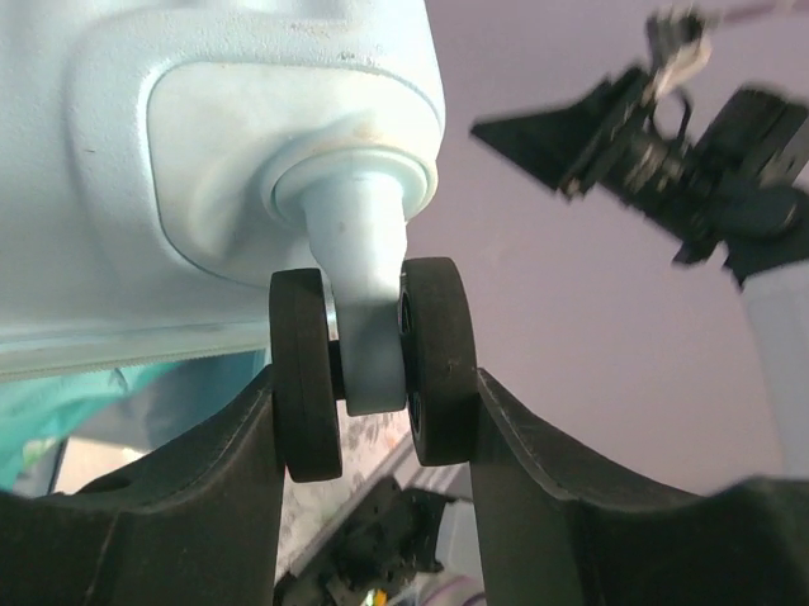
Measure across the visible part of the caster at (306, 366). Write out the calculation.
True size ≈ 5.1 cm
Opposite edges: (301, 269), (312, 480)
Size in pixels = √((312 − 301)² + (480 − 269)²) = 211 px
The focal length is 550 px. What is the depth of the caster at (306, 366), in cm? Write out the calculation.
Depth = focal length × true size ÷ size in pixels = 550 × 5.1 ÷ 211 = 13.3 cm
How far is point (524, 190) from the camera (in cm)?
65.5
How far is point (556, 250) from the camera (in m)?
0.665
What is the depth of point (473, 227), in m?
0.706
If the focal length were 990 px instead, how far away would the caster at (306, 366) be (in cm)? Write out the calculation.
Depth = focal length × true size ÷ size in pixels = 990 × 5.1 ÷ 211 = 23.9 cm
